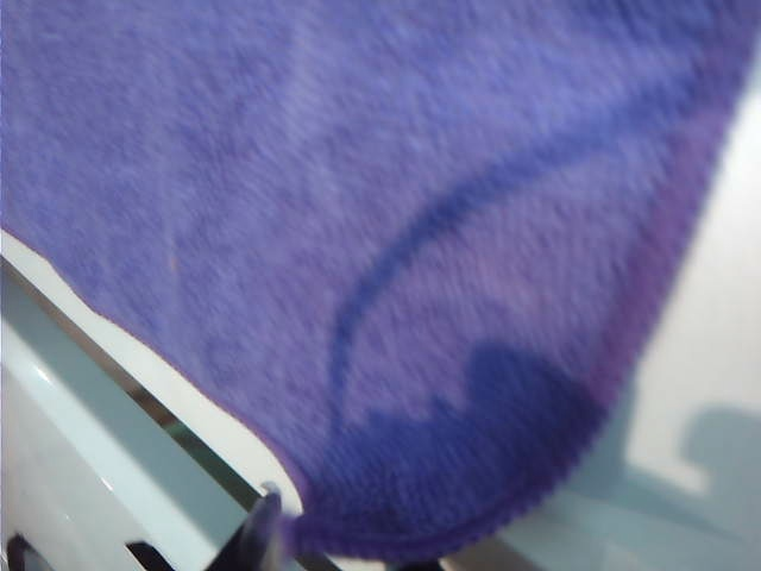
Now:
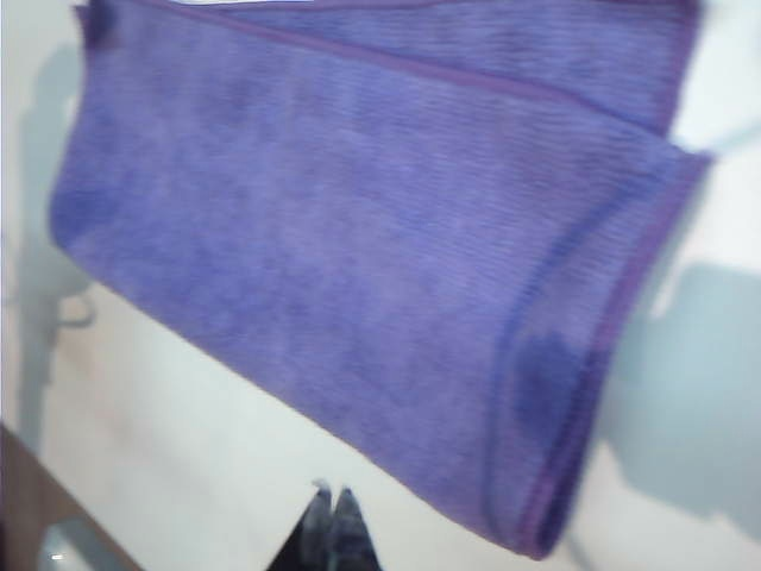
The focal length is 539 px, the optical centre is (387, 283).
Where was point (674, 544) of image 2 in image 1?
out of view
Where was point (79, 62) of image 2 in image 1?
out of view
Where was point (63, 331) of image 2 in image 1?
out of view
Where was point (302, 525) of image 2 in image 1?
on the gripper
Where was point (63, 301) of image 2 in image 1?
out of view
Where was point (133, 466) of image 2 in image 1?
out of view
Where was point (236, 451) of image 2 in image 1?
out of view
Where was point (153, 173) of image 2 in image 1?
out of view
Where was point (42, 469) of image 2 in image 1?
out of view
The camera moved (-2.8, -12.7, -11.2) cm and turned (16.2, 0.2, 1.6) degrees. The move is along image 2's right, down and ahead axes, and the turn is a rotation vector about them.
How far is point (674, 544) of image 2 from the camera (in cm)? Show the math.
Match in image 1: out of view, so can't triangulate
Depth ≈ 15.0 cm
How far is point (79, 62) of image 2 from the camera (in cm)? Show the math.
Match in image 1: out of view, so can't triangulate
Depth ≈ 32.4 cm
